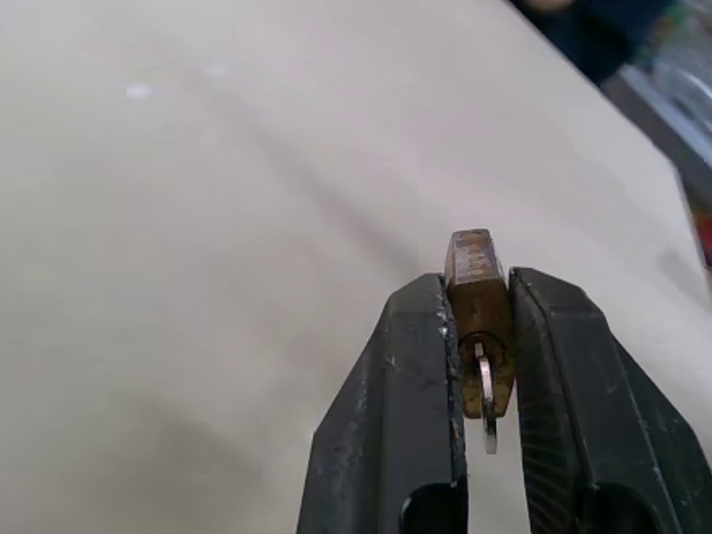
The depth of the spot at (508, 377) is 93 mm.
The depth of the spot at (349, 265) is 186 mm.
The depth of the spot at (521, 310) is 88 mm.
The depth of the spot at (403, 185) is 235 mm.
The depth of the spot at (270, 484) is 123 mm.
